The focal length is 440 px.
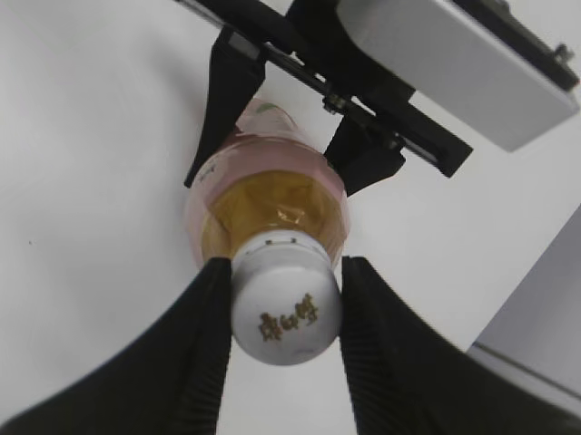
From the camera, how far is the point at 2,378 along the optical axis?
0.259 meters

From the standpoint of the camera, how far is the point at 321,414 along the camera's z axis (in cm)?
39.7

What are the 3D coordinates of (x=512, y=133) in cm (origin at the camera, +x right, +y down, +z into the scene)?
(6.5, -2.0, 13.2)

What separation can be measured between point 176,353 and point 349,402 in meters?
0.381

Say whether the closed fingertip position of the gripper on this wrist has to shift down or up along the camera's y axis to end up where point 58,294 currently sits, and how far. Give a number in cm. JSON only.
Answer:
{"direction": "down", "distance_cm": 3.1}

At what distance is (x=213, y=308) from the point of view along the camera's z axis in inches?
3.74

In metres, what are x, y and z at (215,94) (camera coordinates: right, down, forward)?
(-0.032, -0.044, 0.183)

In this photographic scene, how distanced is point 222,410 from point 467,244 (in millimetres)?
310

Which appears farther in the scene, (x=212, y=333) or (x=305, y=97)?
(x=305, y=97)

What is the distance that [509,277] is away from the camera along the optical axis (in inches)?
21.49

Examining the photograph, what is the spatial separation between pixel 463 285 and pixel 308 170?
1.350 ft

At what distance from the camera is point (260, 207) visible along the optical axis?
134 millimetres

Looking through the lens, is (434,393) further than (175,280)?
No

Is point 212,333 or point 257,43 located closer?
point 212,333

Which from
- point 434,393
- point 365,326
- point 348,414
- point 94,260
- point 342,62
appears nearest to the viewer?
point 434,393

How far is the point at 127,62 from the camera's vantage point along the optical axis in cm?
28.7

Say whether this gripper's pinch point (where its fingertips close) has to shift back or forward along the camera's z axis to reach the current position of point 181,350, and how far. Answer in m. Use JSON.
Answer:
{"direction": "back", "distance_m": 0.044}

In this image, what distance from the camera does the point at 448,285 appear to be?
1.580 feet

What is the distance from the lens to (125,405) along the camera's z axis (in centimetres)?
6.1

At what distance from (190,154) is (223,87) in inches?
5.52

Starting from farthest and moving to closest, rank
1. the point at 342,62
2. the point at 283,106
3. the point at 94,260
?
1. the point at 283,106
2. the point at 94,260
3. the point at 342,62

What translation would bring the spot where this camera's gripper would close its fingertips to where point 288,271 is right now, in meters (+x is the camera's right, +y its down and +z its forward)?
(0.000, -0.008, -0.013)

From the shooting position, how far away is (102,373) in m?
0.071

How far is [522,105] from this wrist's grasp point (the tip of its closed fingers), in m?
0.084

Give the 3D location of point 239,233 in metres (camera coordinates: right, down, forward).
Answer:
(-0.016, 0.010, 0.133)

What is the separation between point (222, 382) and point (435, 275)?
1.309 ft

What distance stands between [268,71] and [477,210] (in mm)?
298
